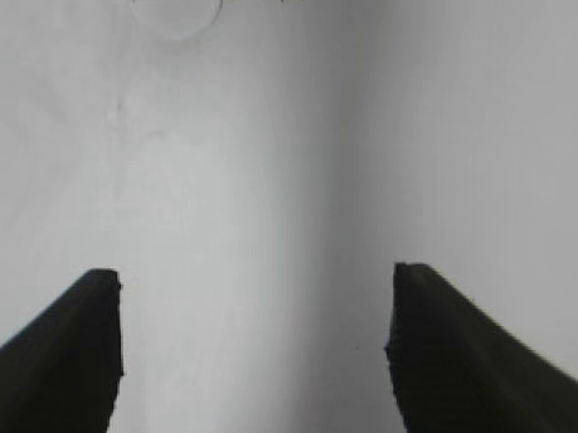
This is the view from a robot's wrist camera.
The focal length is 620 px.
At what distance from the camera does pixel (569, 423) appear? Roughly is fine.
7 centimeters

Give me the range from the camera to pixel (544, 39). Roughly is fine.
28 centimeters

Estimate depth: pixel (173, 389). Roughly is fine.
32 centimeters

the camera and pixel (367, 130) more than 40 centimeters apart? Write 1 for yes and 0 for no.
0

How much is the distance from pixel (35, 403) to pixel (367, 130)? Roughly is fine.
22 centimeters

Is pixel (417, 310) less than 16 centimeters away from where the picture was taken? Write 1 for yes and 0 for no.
1

